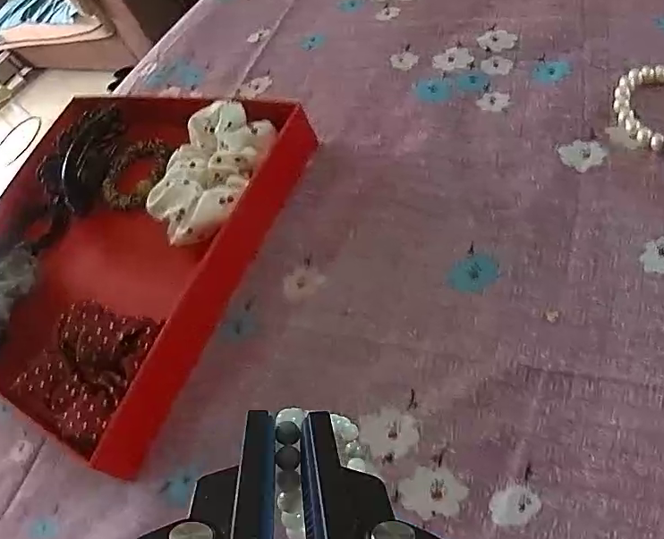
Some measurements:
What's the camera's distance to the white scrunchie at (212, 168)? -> Roughly 320 millimetres.
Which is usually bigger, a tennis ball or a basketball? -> A basketball is much bigger than a tennis ball.
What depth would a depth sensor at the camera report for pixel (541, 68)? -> Roughly 314 millimetres.
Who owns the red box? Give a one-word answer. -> Unknown
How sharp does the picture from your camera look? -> It looks somewhat soft and grainy, with little fine detail.
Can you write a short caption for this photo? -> A gripper holds a beaded bracelet over a floral cloth, near a red box of hair accessories.
